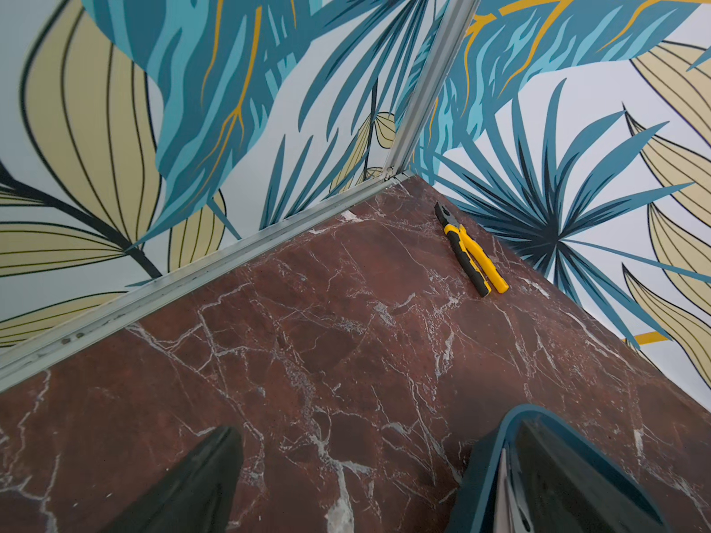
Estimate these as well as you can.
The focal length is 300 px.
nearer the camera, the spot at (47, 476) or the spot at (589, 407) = The spot at (47, 476)
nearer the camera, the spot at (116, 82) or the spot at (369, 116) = The spot at (116, 82)
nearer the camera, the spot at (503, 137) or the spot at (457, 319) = The spot at (457, 319)
